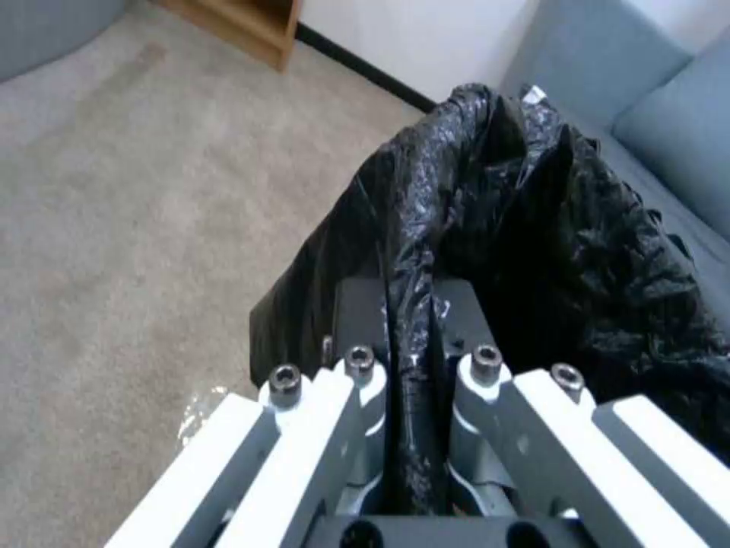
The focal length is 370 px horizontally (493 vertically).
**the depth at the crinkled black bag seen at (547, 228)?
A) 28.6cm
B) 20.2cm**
B)

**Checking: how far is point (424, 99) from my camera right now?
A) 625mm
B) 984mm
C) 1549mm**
C)

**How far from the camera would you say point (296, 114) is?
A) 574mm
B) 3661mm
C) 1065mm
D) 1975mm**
C)

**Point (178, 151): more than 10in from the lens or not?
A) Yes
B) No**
A)

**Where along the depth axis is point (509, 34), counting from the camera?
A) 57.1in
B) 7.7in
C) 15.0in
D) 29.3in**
A)

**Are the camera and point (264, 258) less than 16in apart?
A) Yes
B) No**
B)

